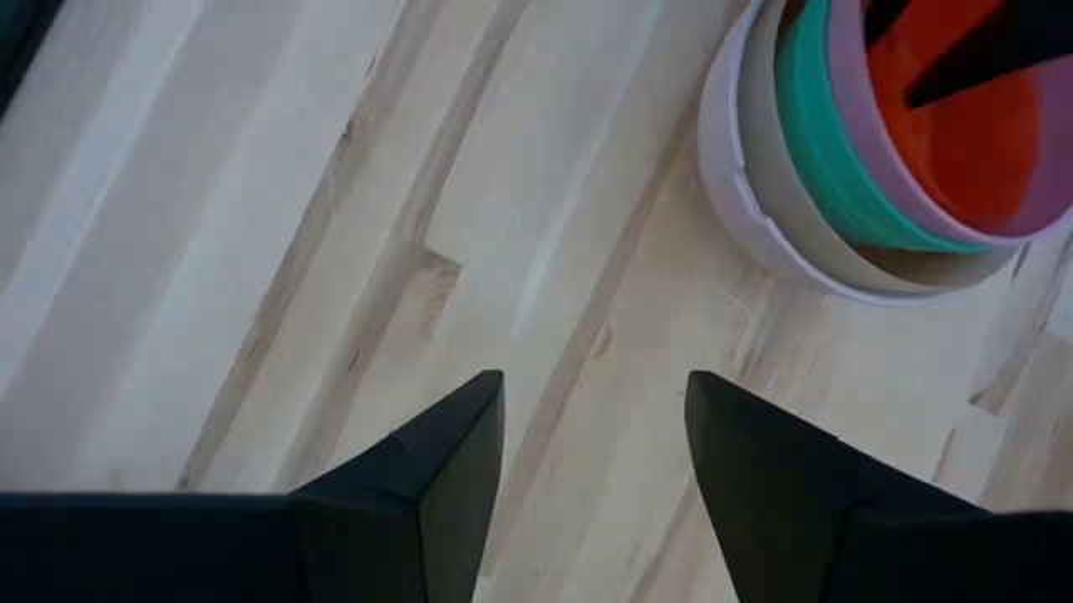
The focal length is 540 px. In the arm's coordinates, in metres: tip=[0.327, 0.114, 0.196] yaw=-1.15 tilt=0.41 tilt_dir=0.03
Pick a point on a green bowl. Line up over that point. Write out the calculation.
Green bowl: at (862, 215)
Going straight down, the gripper lands at: (502, 352)
Gap right in the image: about 0.146 m
Gap up in the image: about 0.063 m
Image right, in the arm's axes = (cos(yaw), sin(yaw)) = (cos(-1.15), sin(-1.15)) = (0.408, -0.913)
Image up, in the arm's axes = (-sin(yaw), cos(yaw)) = (0.913, 0.408)
Move = gap right * image right + gap up * image up = 0.146 * (0.408, -0.913) + 0.063 * (0.913, 0.408) = (0.117, -0.108) m
Target = tip + move = (0.327, 0.114) + (0.117, -0.108) = (0.444, 0.006) m
Distance to move = sqrt(0.117^2 + (-0.108)^2) = 0.159 m
Lined up to begin with (within 0.02 m)? 0.159 >= 0.02, so no
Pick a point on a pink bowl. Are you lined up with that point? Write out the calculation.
Pink bowl: at (1045, 211)
Going straight down, the gripper lands at: (502, 352)
Gap right in the image: about 0.229 m
Gap up in the image: about 0.065 m
Image right, in the arm's axes = (cos(yaw), sin(yaw)) = (cos(-1.15), sin(-1.15)) = (0.408, -0.913)
Image up, in the arm's axes = (-sin(yaw), cos(yaw)) = (0.913, 0.408)
Move = gap right * image right + gap up * image up = 0.229 * (0.408, -0.913) + 0.065 * (0.913, 0.408) = (0.153, -0.183) m
Target = tip + move = (0.327, 0.114) + (0.153, -0.183) = (0.480, -0.069) m
Distance to move = sqrt(0.153^2 + (-0.183)^2) = 0.239 m
Lined up (within 0.02 m)? 0.239 >= 0.02, so no
